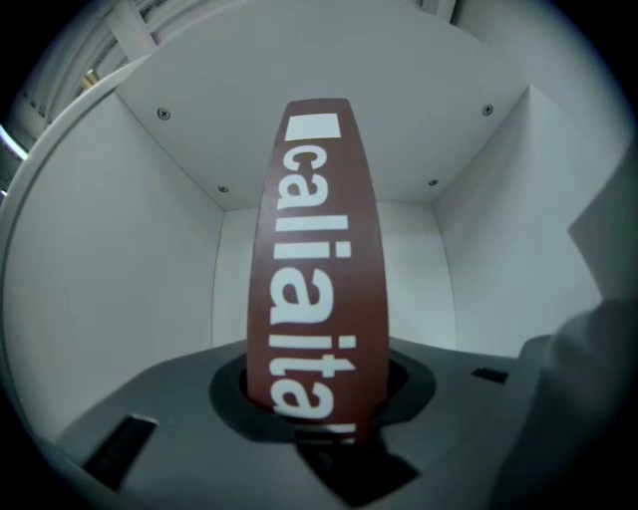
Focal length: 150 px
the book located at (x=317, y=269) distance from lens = 3.9 cm.
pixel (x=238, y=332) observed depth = 17.9 cm.
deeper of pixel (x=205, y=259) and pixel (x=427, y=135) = Pixel (x=205, y=259).
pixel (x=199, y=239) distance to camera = 17.4 cm.
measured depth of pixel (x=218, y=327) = 17.9 cm.
